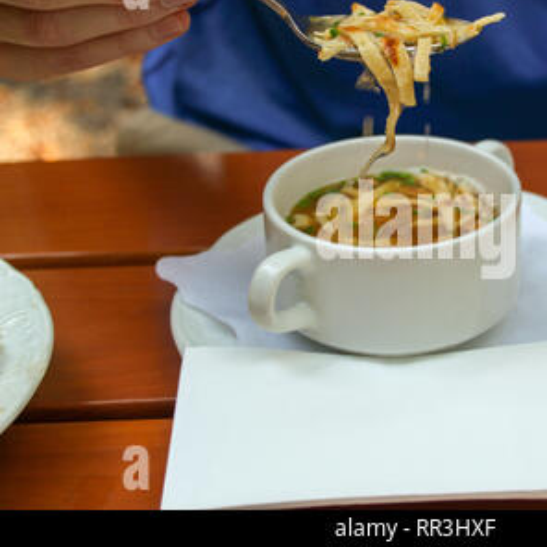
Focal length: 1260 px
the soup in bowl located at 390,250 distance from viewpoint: 48 cm
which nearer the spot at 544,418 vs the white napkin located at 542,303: the spot at 544,418
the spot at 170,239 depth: 61 cm
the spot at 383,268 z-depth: 48 cm
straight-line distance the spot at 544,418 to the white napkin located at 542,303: 8 cm
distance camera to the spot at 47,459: 47 cm
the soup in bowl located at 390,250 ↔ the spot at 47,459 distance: 15 cm
